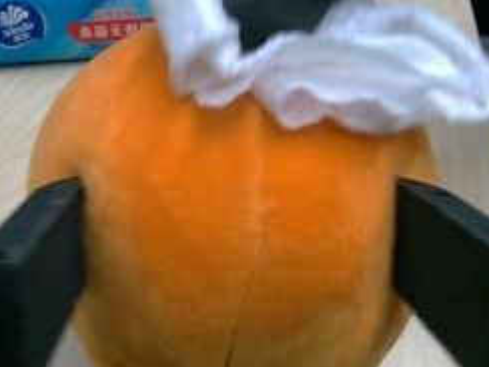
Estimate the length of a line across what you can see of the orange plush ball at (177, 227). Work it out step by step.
Physical size: about 8.9 cm
Edges: (31, 172), (408, 315)
Size in pixels = sqrt((408 - 31)^2 + (315 - 172)^2) = 403 px
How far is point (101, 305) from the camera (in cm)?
8.5
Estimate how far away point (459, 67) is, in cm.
9.2
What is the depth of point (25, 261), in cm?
6.3
